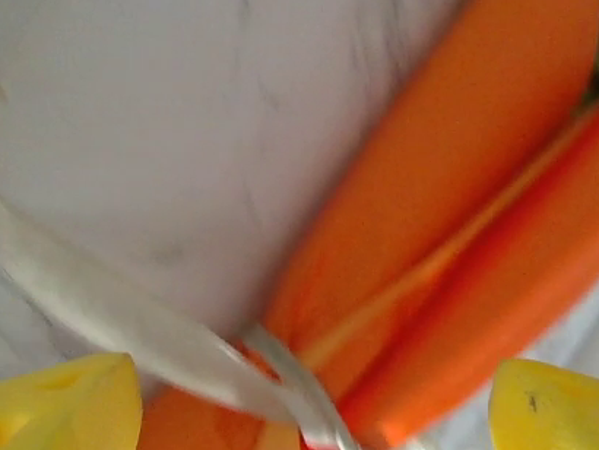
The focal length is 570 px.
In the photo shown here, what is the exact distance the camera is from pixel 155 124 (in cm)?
19.2

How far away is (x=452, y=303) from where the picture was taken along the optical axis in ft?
0.818

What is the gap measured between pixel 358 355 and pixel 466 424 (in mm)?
381

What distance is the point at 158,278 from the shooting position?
0.730 ft

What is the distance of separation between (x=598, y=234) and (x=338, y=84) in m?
0.126

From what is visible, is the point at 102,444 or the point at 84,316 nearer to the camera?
the point at 102,444

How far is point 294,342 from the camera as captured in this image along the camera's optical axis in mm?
237

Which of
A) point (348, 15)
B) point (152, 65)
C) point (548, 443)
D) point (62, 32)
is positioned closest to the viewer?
point (548, 443)

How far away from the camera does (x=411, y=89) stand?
0.259 m

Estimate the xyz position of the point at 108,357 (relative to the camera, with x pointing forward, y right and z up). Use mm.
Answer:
(88, -29, -20)

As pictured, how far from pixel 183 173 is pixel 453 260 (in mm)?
125

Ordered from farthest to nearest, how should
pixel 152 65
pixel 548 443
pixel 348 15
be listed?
pixel 348 15
pixel 152 65
pixel 548 443

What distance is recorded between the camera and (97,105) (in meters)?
0.176

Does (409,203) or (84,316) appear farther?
(409,203)

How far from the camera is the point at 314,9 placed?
21.7 centimetres

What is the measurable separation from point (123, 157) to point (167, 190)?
2.3cm

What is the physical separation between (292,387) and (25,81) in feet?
0.463

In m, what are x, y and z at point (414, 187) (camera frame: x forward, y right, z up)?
(0.250, 0.050, 0.016)

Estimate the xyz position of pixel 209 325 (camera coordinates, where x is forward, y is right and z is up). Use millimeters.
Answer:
(254, -39, -44)

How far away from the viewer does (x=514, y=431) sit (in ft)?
0.281

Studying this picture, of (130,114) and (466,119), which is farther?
(466,119)

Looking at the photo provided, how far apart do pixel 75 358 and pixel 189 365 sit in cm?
4.9

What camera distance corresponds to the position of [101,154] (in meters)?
0.184
